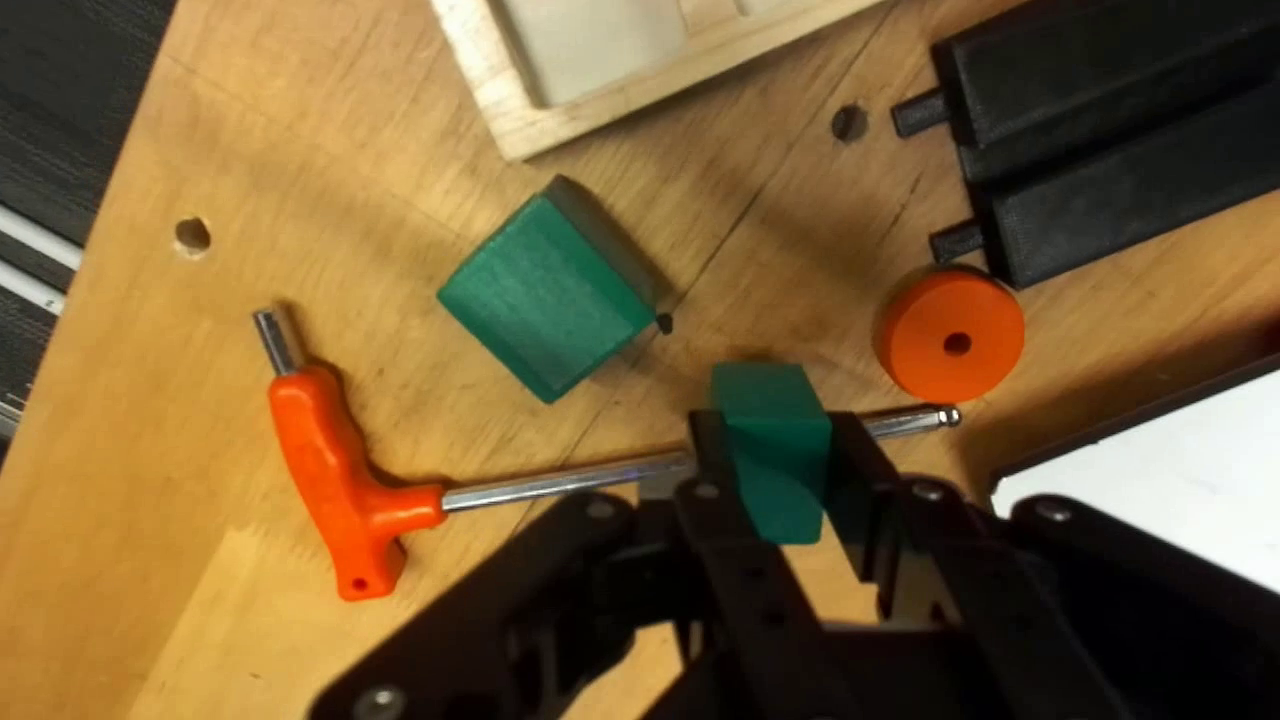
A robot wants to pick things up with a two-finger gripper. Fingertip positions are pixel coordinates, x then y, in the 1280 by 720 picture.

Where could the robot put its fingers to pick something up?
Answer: [[479, 348], [641, 201]]

